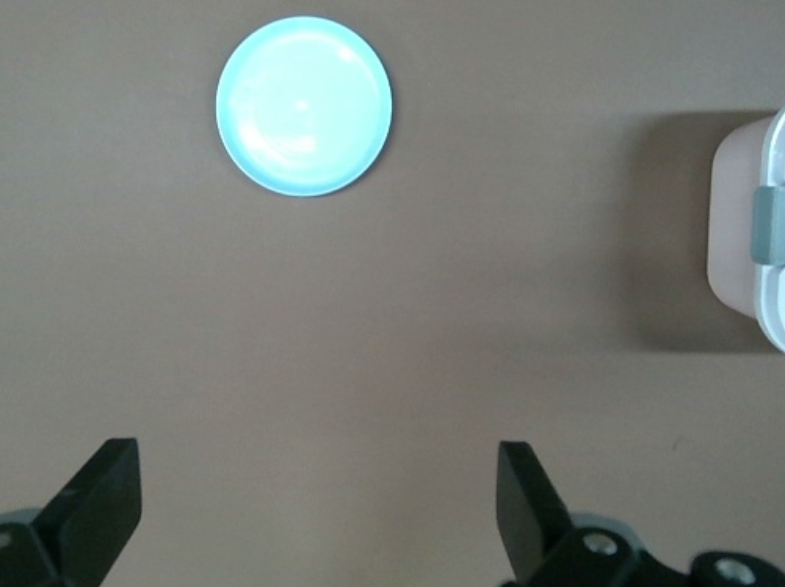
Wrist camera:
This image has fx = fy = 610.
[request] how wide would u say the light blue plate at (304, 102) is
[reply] Approx. 18.4 centimetres.
